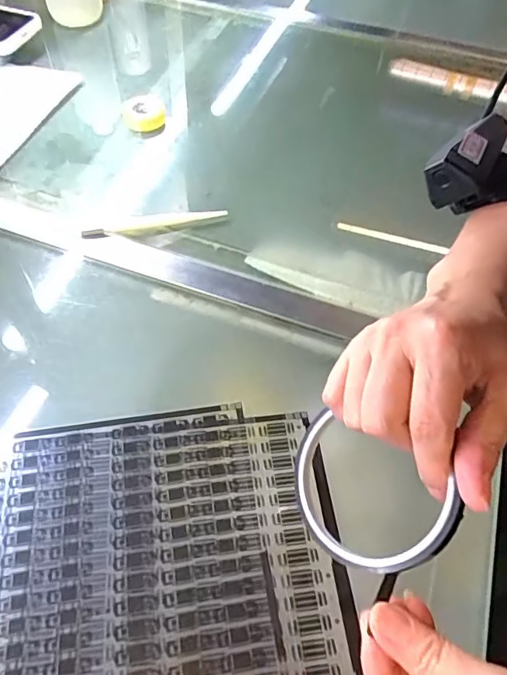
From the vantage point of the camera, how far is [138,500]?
0.311 metres

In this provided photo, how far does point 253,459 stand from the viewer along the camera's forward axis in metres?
0.330

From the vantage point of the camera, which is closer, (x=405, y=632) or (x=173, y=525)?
(x=405, y=632)

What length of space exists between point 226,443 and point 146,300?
0.484 ft

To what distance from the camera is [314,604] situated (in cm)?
28.4

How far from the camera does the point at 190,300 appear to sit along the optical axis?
16.24 inches

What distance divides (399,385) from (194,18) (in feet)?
2.316

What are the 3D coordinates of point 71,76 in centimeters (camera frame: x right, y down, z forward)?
(-22.9, -32.8, 61.4)

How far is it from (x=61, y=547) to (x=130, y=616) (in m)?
0.059

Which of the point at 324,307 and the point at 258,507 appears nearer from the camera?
the point at 258,507

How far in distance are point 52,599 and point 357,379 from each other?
0.702 ft

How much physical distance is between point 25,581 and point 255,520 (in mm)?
140

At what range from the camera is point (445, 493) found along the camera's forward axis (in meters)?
0.221

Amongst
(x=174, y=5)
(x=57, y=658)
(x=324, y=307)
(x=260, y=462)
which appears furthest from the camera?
(x=174, y=5)

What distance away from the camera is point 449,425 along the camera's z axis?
0.687 feet

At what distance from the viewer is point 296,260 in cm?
44.7

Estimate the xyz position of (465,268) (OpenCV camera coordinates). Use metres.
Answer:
(0.120, -0.039, 0.279)

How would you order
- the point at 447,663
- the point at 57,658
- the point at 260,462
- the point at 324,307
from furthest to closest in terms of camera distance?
the point at 324,307, the point at 260,462, the point at 57,658, the point at 447,663

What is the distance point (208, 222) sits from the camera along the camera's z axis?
46.8 cm

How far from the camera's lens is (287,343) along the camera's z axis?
0.393m

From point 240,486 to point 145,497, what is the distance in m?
0.062

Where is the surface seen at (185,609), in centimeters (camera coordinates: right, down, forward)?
(-3.9, 15.6, 27.8)
